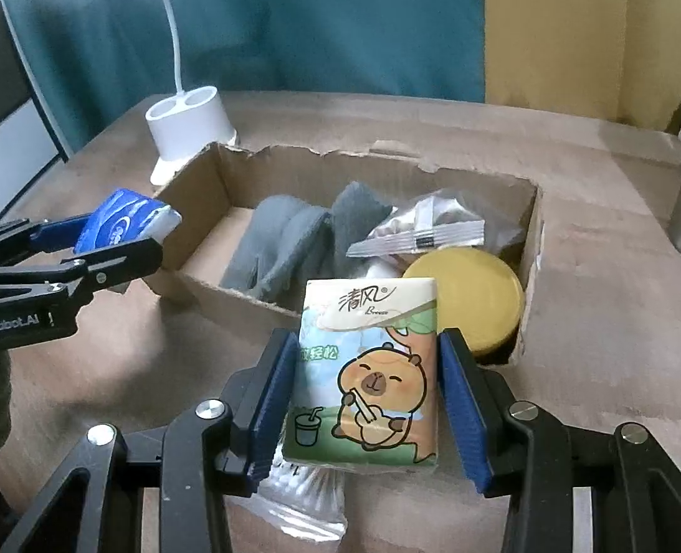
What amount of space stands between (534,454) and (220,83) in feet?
2.02

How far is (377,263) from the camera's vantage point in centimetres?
20.6

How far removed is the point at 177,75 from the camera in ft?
1.15

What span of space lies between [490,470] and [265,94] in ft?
1.79

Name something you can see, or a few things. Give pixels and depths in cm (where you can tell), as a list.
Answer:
- silvery packet (426,227): 18.4 cm
- cardboard box (222,177): 31.0 cm
- cartoon tissue pack (364,377): 10.9 cm
- yellow lid (465,296): 16.1 cm
- clear packet (303,501)

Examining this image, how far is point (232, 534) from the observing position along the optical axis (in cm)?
16.8

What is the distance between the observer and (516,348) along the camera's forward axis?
14.1cm

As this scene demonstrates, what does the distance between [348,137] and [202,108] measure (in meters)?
0.16

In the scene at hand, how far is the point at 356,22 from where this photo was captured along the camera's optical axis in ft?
1.22

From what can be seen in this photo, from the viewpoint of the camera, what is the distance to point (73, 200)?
1.371ft

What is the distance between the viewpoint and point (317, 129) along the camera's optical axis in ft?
1.35

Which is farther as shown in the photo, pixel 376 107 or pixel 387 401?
pixel 376 107

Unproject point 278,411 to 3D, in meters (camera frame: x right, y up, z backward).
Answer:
(-0.016, -0.035, -0.094)

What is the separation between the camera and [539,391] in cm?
18.7

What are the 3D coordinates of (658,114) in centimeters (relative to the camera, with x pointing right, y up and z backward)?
(37.2, 18.0, -30.3)

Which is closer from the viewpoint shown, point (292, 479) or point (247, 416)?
point (247, 416)

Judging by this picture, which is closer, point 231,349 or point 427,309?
point 427,309

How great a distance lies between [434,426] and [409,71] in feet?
1.38
